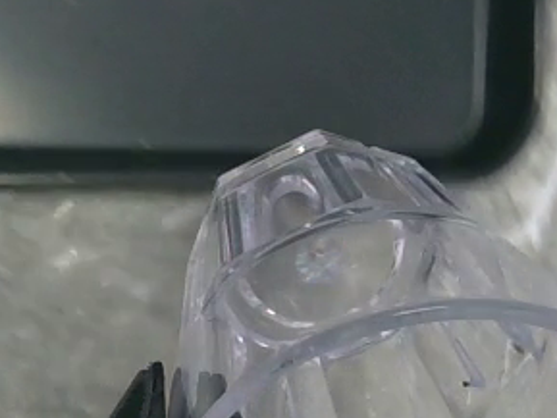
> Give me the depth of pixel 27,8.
I'd estimate 26.7 cm.
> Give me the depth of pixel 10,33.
I'd estimate 26.4 cm.
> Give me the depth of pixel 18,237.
I'd estimate 26.7 cm.
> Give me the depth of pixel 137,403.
I'd estimate 12.1 cm.
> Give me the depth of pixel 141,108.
I'd estimate 28.2 cm.
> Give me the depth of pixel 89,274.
I'd estimate 27.7 cm.
